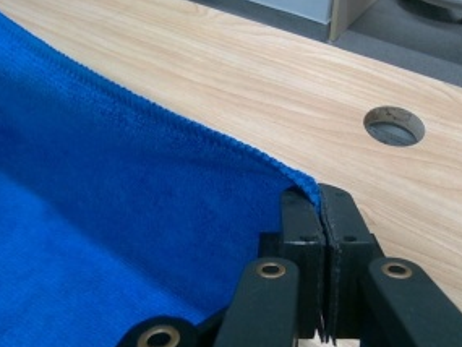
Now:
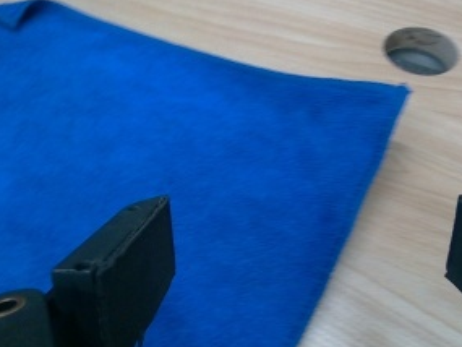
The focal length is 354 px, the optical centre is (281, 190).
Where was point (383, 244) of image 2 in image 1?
hidden
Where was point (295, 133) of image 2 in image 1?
hidden
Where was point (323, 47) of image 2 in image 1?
[314, 118]
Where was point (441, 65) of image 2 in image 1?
[414, 138]
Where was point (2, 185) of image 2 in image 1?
[41, 210]
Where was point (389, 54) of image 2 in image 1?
[371, 125]
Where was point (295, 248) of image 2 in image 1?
hidden
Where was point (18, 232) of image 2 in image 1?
[51, 249]
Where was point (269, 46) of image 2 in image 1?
[271, 113]
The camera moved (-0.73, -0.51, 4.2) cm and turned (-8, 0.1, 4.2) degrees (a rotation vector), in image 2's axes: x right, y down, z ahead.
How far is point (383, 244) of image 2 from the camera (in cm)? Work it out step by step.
In image 1: hidden, so can't triangulate
Estimated depth: about 16.8 cm
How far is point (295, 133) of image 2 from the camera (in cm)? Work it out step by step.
In image 1: hidden, so can't triangulate
Estimated depth: about 19.8 cm
